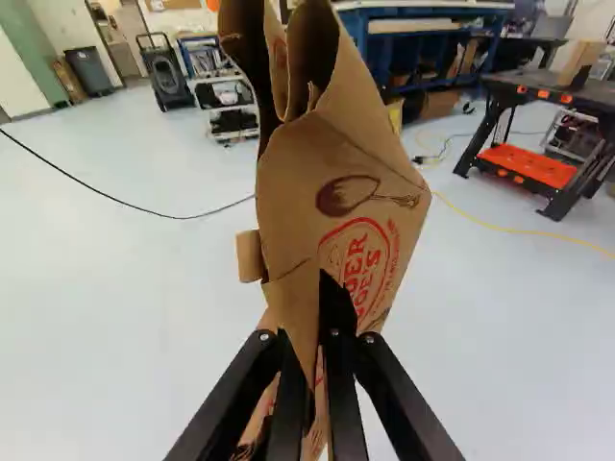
**What depth does the camera see the spot at pixel 198,186 at (feet)?**
approximately 6.0 ft

**I want to know how far the spot at pixel 183,126 is from the camera. (Unit: feet)**
approximately 10.0 ft

**Give the depth of the spot at pixel 209,41 relative to the camera. (Unit: feet)**
approximately 10.5 ft

